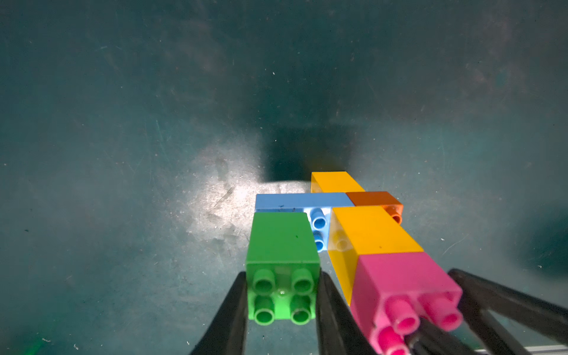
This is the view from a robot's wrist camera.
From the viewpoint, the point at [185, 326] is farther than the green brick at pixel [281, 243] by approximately thirteen centimetres.
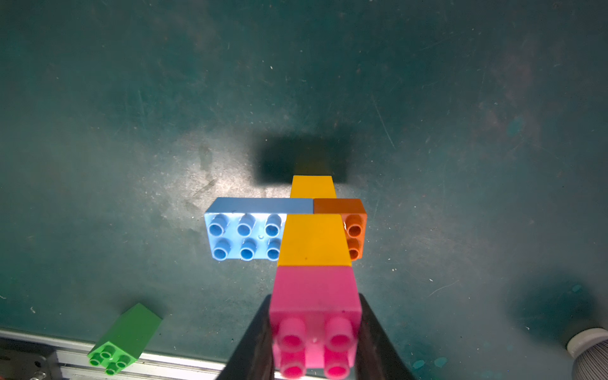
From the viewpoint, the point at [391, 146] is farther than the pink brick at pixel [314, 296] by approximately ten centimetres.
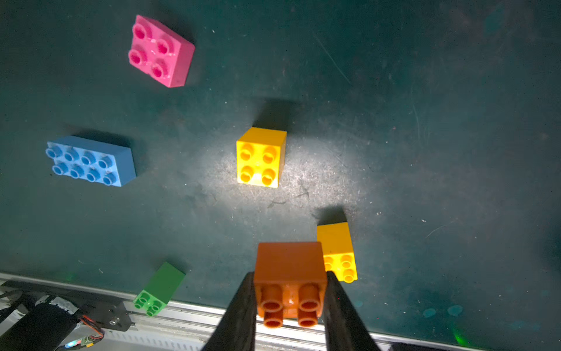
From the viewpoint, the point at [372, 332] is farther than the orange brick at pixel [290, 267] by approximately nineteen centimetres.
